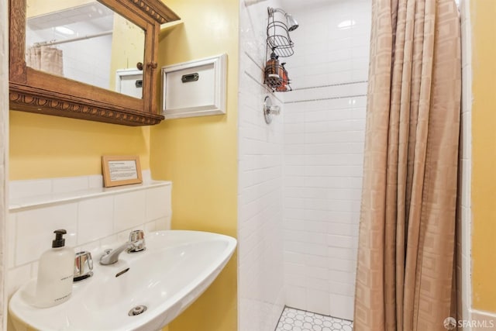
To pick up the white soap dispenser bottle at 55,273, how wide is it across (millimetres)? 93 millimetres
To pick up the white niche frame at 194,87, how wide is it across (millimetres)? 315 millimetres
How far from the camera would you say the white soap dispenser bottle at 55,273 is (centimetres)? 74 centimetres
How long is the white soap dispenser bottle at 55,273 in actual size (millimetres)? 205 millimetres
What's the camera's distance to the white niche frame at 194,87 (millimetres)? 1214 millimetres
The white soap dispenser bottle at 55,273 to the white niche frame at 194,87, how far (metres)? 0.83 metres
